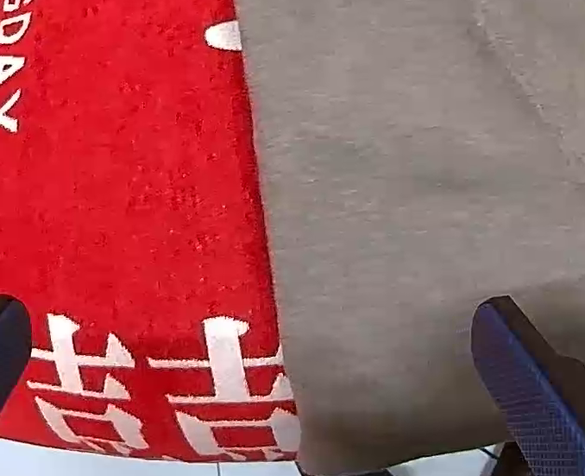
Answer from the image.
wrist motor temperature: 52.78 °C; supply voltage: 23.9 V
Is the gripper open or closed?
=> Open
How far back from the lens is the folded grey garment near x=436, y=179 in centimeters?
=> 24.4
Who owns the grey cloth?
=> Can't tell from the photo
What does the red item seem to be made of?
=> Soft, fuzzy fabric
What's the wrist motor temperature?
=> The wrist motor temperature is 52.78 °C.
